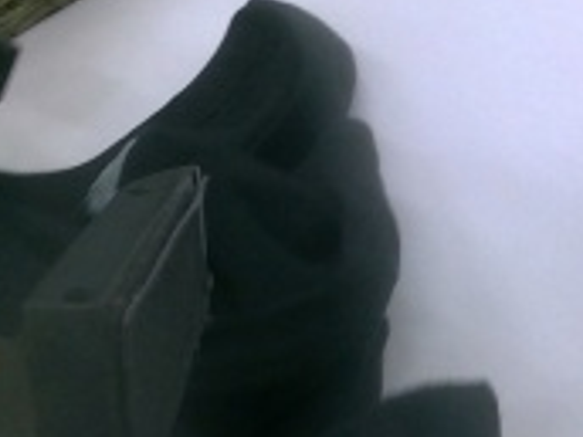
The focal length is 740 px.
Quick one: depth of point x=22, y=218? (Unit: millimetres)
262mm.
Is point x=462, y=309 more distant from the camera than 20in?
No.
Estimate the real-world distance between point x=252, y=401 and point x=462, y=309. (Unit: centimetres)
6.9cm.
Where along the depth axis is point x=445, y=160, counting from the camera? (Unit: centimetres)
25.6cm.
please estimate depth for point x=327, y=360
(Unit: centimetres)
19.1cm.
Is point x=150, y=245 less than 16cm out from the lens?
Yes.
